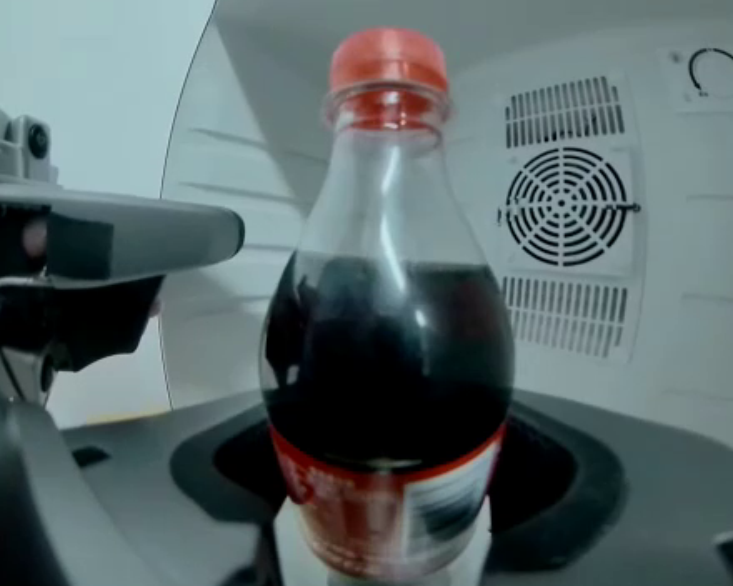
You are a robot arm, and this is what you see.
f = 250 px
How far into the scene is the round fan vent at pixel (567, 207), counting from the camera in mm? approximately 125 millimeters
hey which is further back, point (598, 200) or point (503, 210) point (503, 210)
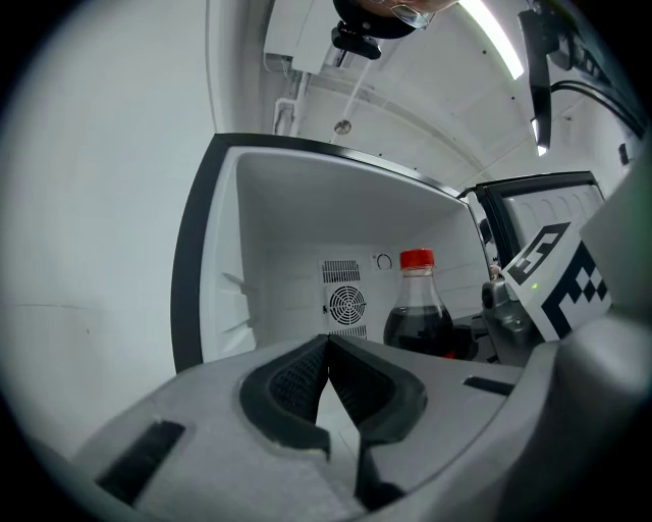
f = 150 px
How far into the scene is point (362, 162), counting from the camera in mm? approximately 146 millimeters
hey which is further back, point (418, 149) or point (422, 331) point (418, 149)
